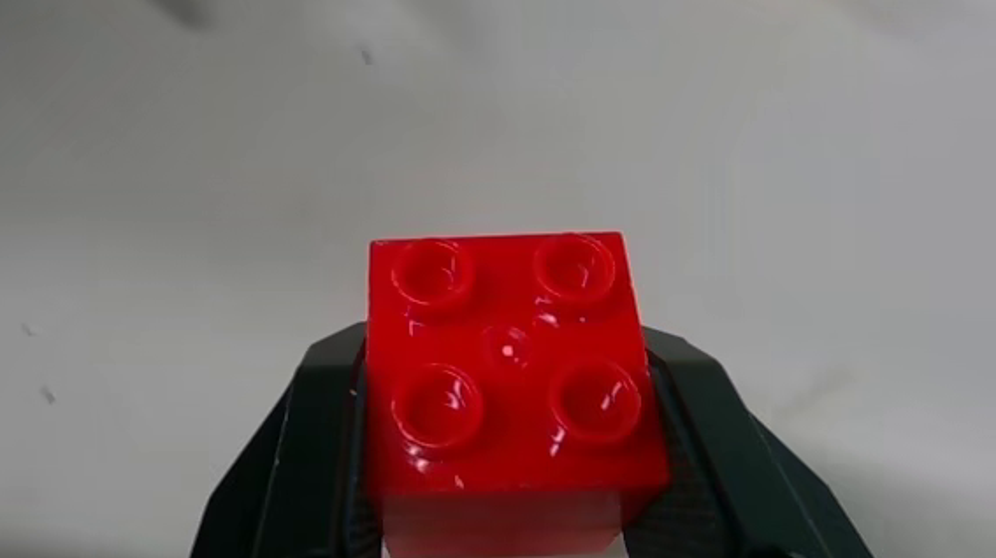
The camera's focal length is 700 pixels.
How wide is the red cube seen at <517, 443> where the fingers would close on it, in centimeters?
about 3.1 cm
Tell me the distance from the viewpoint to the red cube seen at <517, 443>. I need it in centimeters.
about 7.3 cm
